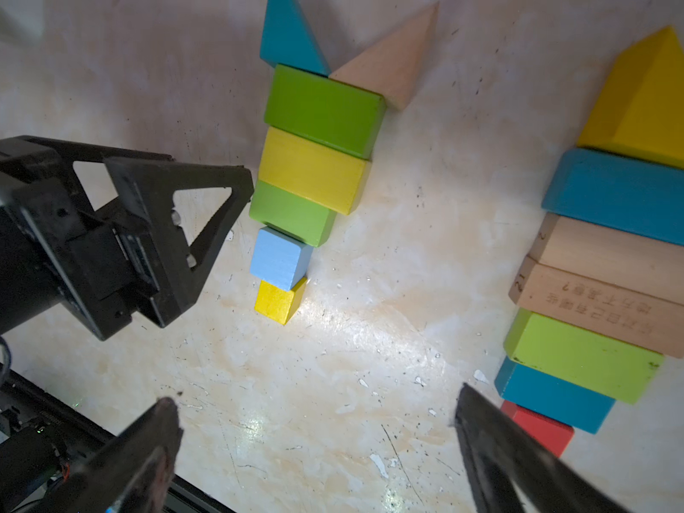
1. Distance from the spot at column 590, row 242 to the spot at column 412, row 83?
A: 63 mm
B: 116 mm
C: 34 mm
B: 116 mm
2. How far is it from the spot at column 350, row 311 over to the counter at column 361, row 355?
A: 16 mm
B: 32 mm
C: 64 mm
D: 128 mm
B: 32 mm
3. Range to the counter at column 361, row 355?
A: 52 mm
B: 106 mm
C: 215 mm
C: 215 mm
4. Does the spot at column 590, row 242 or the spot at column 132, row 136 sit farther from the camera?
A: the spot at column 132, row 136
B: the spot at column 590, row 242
A: the spot at column 132, row 136
